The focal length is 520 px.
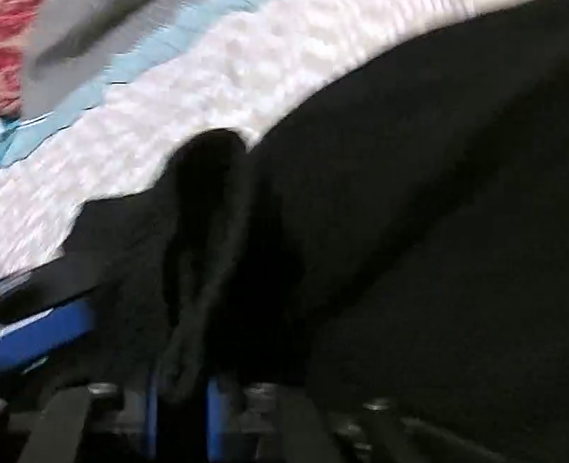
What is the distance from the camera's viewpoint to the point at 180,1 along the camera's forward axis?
49.5 cm

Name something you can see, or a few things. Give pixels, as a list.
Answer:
- pants [512,225]

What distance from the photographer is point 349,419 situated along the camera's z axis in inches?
3.49

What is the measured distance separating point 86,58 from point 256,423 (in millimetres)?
647

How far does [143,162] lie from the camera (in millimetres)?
344

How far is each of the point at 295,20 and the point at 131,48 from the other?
259 millimetres

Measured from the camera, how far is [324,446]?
7.6 cm

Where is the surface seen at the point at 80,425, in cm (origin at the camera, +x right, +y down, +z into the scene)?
(-3.1, 3.1, 7.5)

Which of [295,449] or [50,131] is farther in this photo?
[50,131]

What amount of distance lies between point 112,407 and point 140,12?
1.911 feet

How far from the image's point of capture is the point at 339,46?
0.277m

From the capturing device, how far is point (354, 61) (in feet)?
0.855

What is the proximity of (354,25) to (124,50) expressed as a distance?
33.4cm

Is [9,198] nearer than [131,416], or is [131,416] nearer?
[131,416]

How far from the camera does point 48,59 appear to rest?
2.351 ft

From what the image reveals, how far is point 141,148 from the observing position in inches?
14.02

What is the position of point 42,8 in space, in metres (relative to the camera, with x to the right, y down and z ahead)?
(-0.371, -0.360, 0.727)
